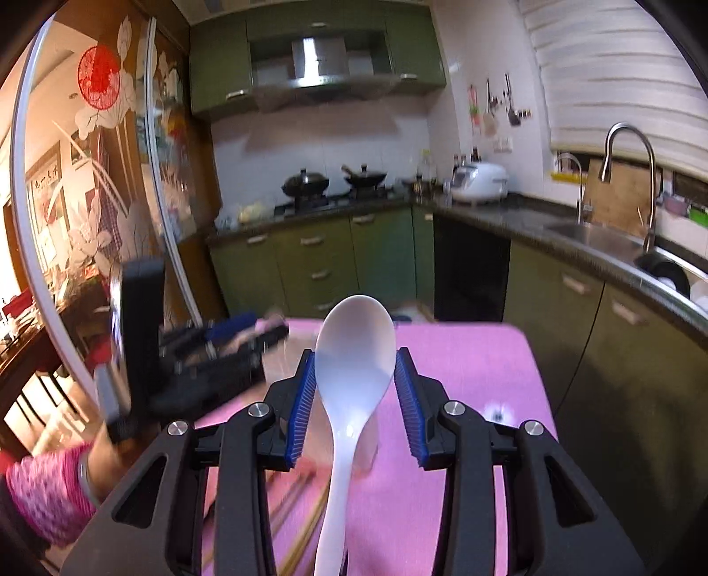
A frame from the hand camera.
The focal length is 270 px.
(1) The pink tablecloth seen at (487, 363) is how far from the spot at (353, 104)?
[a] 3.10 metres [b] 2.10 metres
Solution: b
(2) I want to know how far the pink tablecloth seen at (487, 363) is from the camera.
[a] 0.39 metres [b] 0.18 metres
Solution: a
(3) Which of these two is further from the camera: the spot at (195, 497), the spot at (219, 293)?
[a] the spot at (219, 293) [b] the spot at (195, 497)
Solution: a
